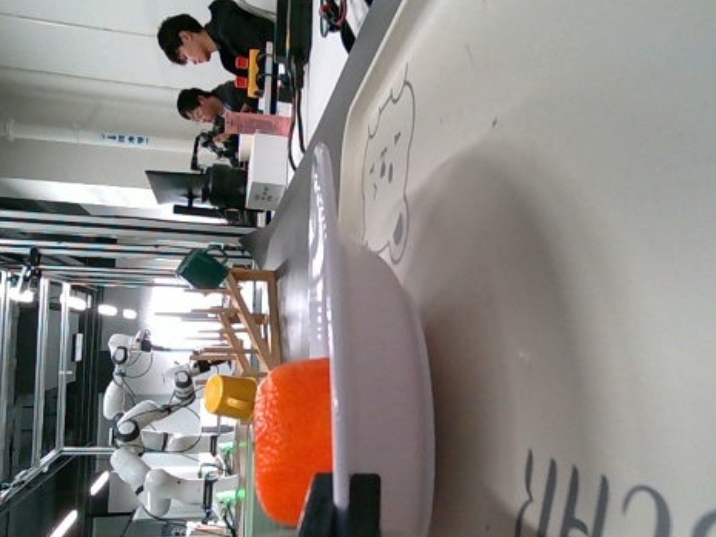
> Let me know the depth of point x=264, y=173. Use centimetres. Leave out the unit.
111.0
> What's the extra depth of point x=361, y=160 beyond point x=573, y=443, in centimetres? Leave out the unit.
26.9
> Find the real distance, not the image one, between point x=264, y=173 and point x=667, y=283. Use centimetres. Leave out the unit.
104.1
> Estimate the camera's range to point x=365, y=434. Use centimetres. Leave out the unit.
15.8
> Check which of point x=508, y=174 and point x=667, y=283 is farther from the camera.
point x=508, y=174
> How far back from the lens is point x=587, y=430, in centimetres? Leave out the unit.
13.0
